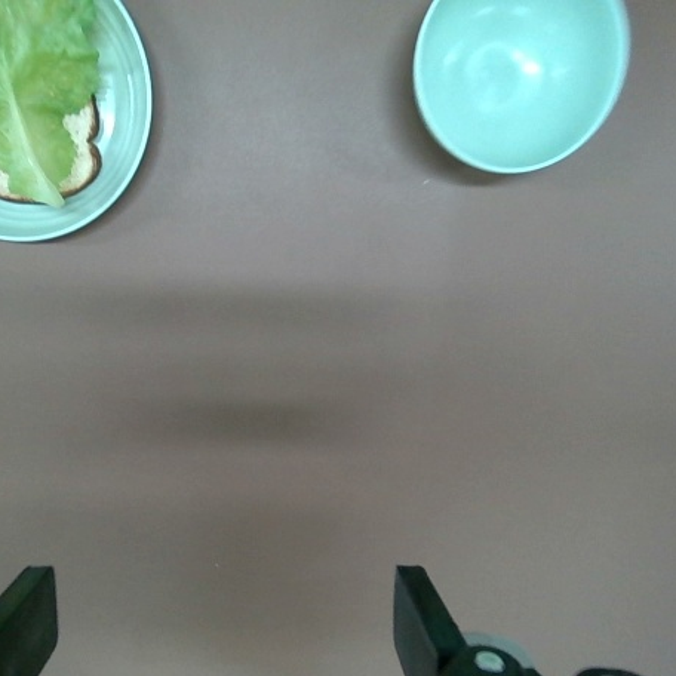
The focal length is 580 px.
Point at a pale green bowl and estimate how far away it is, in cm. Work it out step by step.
Position in the image: (519, 77)
Edge pixels: (415, 86), (621, 86)
Apparent span = 621 - 415 = 206 px
Actual span ~ 13.2 cm
Distance from the camera = focal length * actual span / apparent span = 580 * 13.2 / 206 = 37.2 cm
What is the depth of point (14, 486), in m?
0.499
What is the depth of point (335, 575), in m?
0.522
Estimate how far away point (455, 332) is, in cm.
46.3
